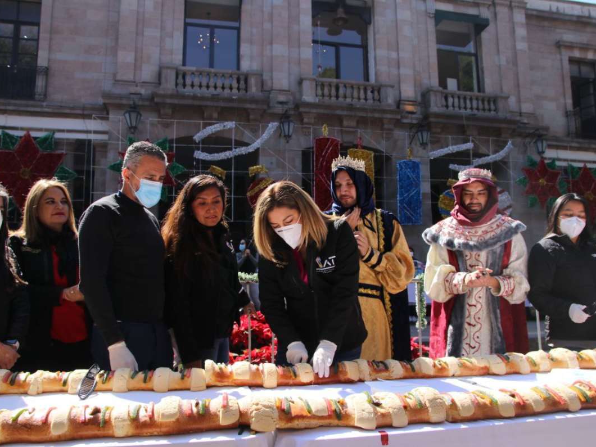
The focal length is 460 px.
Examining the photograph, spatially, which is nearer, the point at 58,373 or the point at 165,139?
the point at 58,373

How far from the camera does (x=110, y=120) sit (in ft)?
39.4

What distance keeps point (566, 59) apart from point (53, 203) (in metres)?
17.9

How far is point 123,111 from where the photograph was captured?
1207cm

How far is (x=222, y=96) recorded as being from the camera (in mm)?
12174

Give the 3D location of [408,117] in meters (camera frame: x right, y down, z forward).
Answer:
(3.25, -3.11, 13.47)

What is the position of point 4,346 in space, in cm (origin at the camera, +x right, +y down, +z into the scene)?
(-161, 67, 256)

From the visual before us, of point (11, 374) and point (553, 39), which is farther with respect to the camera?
point (553, 39)

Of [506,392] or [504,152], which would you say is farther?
[504,152]

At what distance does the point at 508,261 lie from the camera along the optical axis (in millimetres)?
3114

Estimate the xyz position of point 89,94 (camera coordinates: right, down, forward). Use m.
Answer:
(-5.63, -3.50, 12.54)

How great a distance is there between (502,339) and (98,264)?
99.1 inches

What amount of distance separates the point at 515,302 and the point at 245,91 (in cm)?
1097

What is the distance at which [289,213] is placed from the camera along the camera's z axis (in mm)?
2296

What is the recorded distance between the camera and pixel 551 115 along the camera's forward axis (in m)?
15.7

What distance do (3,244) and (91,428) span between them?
6.47ft

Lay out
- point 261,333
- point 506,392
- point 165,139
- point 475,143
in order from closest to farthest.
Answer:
point 506,392
point 261,333
point 165,139
point 475,143

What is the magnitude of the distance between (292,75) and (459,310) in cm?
1111

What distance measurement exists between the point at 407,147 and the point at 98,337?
12.1m

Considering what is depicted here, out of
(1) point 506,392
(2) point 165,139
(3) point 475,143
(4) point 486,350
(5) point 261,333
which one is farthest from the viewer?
(3) point 475,143

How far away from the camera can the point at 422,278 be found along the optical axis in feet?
17.7

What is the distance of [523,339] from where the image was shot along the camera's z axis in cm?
314

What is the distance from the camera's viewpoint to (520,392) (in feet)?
5.07
